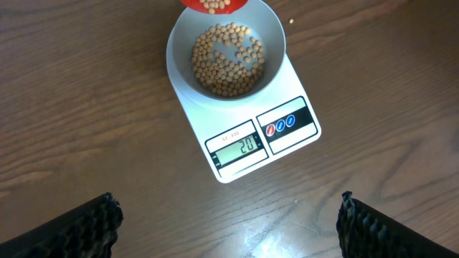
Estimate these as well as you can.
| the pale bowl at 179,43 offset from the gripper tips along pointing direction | 19.9 cm |
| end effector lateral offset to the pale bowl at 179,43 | left by 5.6 cm |
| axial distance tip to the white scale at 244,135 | 19.5 cm |
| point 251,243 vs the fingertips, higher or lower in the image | lower |
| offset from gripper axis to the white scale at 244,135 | right by 1.7 cm and down by 6.6 cm |
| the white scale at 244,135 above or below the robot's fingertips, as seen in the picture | above |
